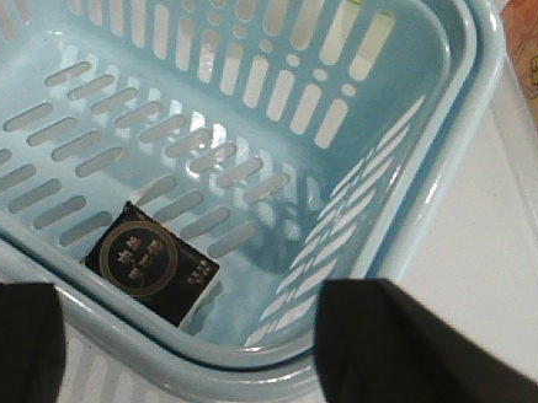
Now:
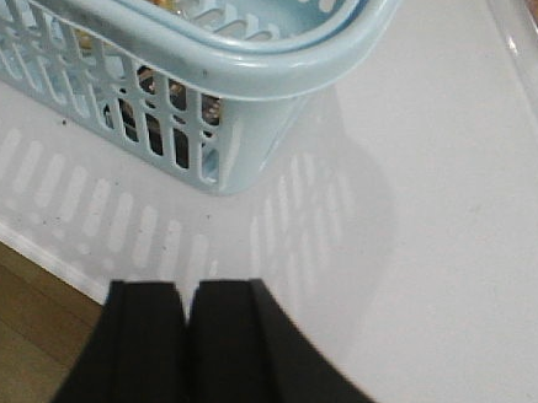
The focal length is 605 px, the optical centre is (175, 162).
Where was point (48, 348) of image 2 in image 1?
hidden
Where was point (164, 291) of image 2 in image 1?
on the gripper
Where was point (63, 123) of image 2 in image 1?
hidden
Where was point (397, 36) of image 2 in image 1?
hidden
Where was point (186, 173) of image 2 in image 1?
hidden
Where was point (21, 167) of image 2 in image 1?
out of view
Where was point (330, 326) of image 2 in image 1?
out of view
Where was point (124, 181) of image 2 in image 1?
hidden
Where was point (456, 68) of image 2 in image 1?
[461, 206]
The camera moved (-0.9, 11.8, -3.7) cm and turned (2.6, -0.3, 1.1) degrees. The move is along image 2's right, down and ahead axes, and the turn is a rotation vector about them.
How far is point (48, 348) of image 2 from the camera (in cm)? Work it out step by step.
Same point in image 1: hidden, so can't triangulate
Depth ≈ 115.6 cm
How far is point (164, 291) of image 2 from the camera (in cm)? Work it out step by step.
Same point in image 1: it moves with the camera, so can't triangulate
Depth ≈ 10.9 cm
